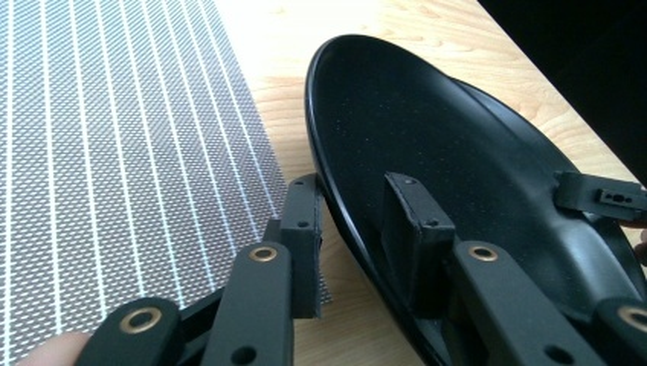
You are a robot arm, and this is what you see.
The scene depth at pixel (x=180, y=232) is 14.5 cm.
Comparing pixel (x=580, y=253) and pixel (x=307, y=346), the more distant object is pixel (x=580, y=253).
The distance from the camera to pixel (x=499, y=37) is 50.8 cm.
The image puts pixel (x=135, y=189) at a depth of 14.6 cm.
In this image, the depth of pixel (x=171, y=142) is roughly 16.7 cm.
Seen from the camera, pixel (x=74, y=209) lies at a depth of 13.2 cm.
